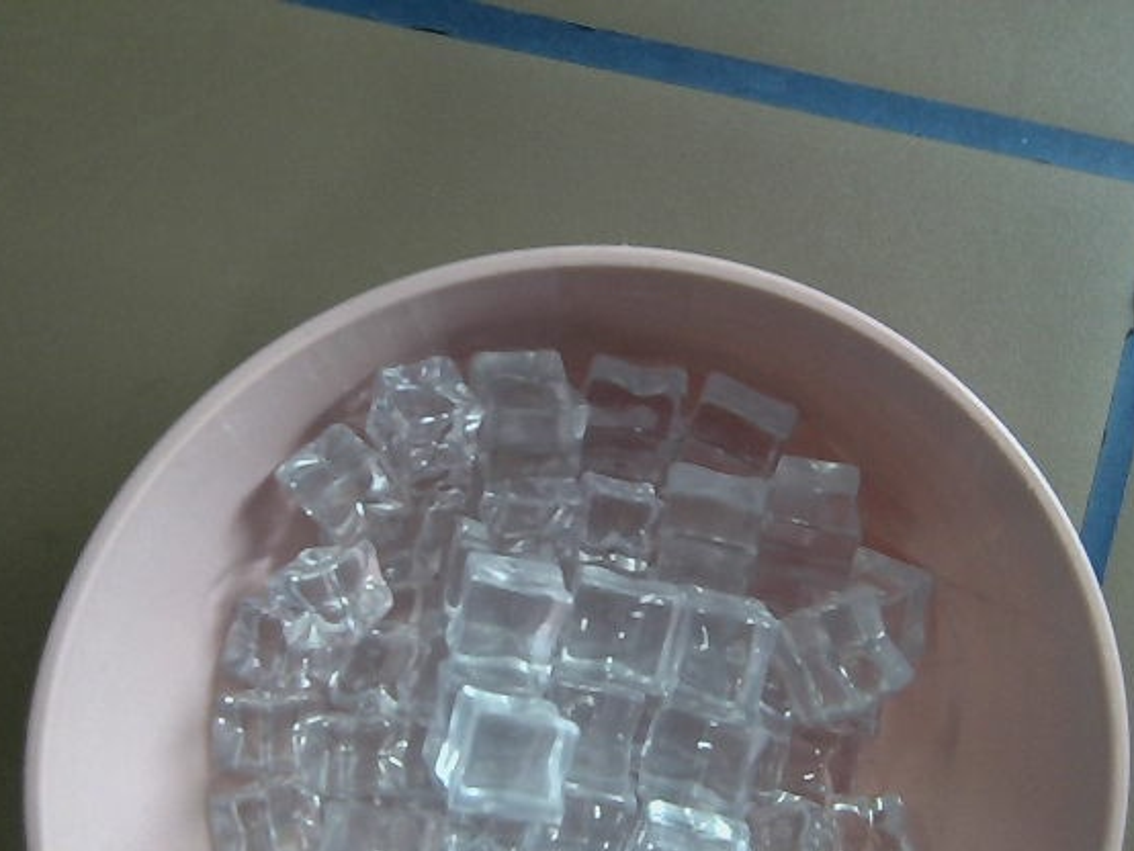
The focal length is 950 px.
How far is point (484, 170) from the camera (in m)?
0.254
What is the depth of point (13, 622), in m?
0.259
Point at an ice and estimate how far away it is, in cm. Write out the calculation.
Pixel: (265, 819)
Endpoints: (211, 838), (317, 814)
Span in pixels = sqrt((317 - 211)^2 + (838 - 814)^2) = 109 px
True span: about 2.4 cm
Depth = focal length * true span / span in pixels = 950 * 2.4 / 109 = 20.9 cm
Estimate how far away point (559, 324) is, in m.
0.200
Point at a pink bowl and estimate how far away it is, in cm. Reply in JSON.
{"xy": [1001, 747], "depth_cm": 20.8}
